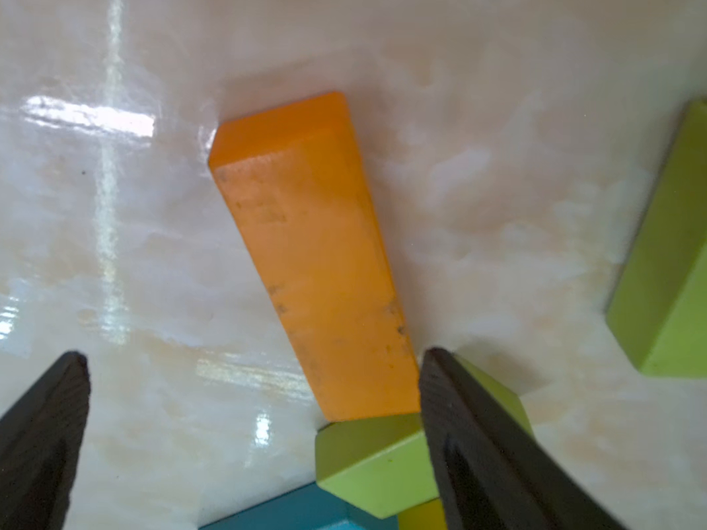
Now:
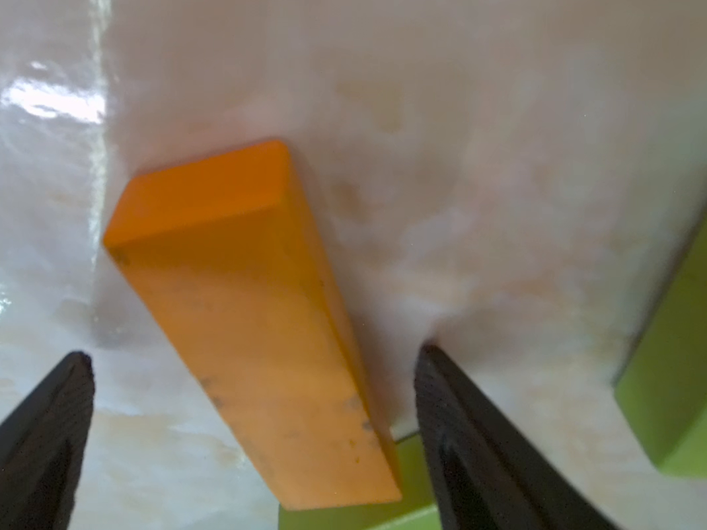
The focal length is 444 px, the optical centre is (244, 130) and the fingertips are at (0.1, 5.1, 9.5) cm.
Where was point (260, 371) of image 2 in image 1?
[318, 280]
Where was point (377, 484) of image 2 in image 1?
[406, 390]
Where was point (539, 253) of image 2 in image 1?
[540, 188]
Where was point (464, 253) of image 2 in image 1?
[481, 188]
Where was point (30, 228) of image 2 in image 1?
[132, 168]
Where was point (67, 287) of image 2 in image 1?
[155, 222]
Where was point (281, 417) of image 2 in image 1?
[331, 323]
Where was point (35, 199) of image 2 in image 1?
[140, 143]
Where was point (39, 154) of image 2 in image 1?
[149, 106]
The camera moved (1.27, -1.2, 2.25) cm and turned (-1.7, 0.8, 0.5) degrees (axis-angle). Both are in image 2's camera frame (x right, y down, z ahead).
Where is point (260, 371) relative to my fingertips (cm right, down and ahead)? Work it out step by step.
Same point in image 1: (318, 280)
Lens distortion: small
With the camera's turn undone = (318, 280) rotated by (1.7, -0.8, -0.5) degrees = (312, 265)
Shift in y = 265 - 371 = -106 px
Pixels from centre = 265 - 130 = 135 px
Depth = (focal length · move down - pixels from centre · move ahead) / shift = (444 · (-1.2) - 135 · 2.25) / (-106) = (-532.8 - 303.75) / (-106) = -836.55 / (-106) = 7.9 cm
Right of the camera ≈ 0.3 cm
Down from the camera ≈ 4.0 cm
Offset = (right, down, depth) - fingertips = (0.3, 4.0, 7.9) - (0.1, 5.1, 9.5) = (0.2, -1.1, -1.6) cm
If I closed now, would that point be between the fingertips? maybe
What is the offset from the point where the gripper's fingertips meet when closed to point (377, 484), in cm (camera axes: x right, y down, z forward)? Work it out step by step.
Same point in image 1: (406, 390)
Lens distortion: small
With the camera's turn undone = (406, 390) rotated by (1.7, -0.8, -0.5) degrees = (399, 370)
Shift in y = 370 - 484 = -114 px
Pixels from centre = 370 - 130 = 240 px
Depth = (focal length · move down - pixels from centre · move ahead) / shift = (444 · (-1.2) - 240 · 2.25) / (-114) = (-532.8 - 540) / (-114) = -1072.8 / (-114) = 9.4 cm
Right of the camera ≈ 2.8 cm
Down from the camera ≈ 7.0 cm
Offset = (right, down, depth) - fingertips = (2.8, 7.0, 9.4) - (0.1, 5.1, 9.5) = (2.7, 1.9, -0.1) cm
If I closed now, would that point be between the fingertips? maybe
